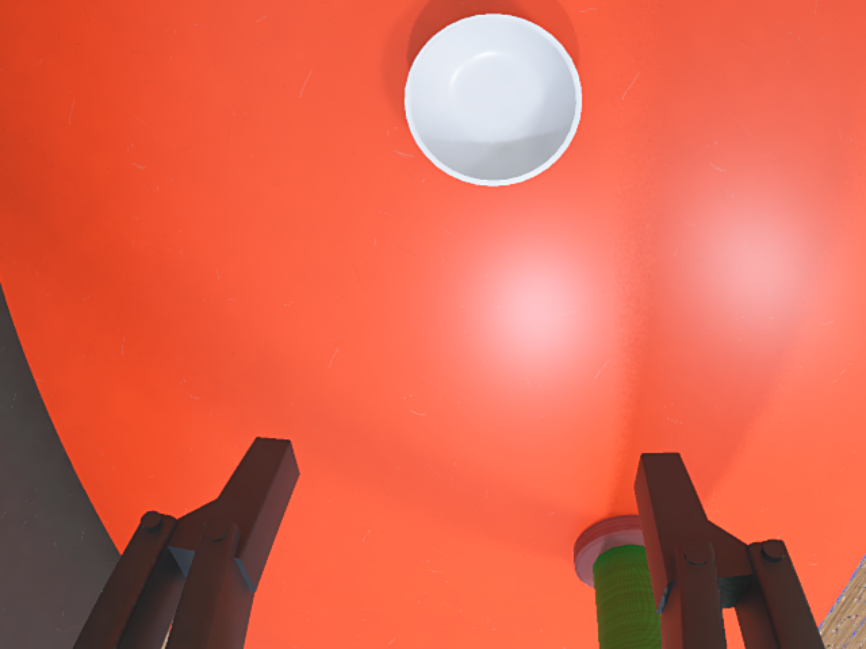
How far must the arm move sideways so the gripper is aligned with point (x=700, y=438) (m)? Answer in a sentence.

Measured sideways from the fingers, the position of point (x=700, y=438) is 0.149 m right.

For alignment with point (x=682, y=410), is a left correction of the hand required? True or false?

False.

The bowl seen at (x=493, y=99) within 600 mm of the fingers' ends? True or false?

True.

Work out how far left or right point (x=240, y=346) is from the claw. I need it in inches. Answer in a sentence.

The lateral offset of point (x=240, y=346) from the gripper fingertips is 7.6 in left.

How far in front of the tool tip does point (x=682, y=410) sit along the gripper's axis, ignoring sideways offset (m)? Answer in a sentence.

Along where the gripper points, the separation between its tips and point (x=682, y=410) is 0.239 m.

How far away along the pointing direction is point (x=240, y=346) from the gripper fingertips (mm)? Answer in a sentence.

Along where the gripper points, the separation between its tips and point (x=240, y=346) is 244 mm.

